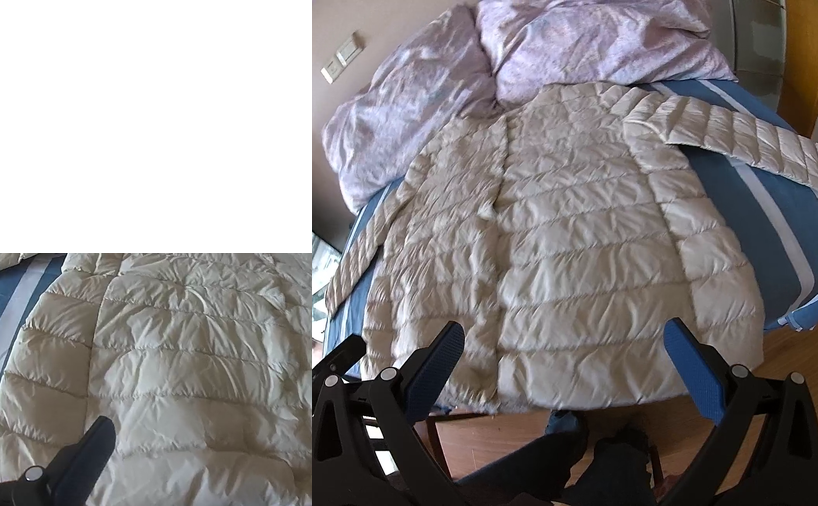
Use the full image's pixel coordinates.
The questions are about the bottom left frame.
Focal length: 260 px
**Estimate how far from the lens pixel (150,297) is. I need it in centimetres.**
26

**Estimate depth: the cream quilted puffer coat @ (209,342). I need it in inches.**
10

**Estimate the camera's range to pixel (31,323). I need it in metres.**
0.23

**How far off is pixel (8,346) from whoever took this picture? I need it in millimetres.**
249

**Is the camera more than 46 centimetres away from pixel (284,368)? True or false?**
False.

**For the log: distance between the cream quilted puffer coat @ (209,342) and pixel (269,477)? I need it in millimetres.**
139

